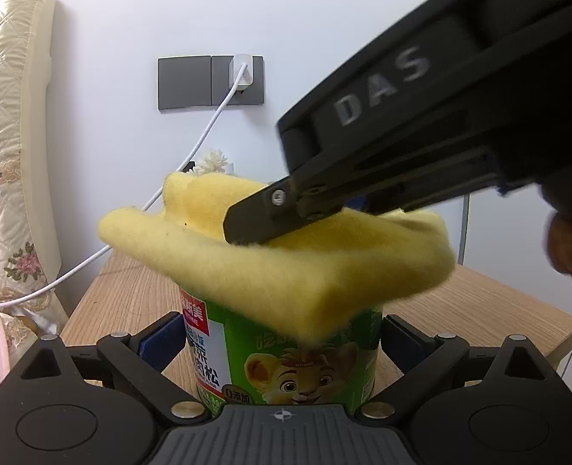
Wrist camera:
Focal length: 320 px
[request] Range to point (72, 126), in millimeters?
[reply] 401
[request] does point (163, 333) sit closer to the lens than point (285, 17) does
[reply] yes
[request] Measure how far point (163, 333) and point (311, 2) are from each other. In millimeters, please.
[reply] 573
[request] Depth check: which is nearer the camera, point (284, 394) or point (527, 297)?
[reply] point (284, 394)
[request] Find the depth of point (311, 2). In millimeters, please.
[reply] 464
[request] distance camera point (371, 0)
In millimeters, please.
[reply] 492
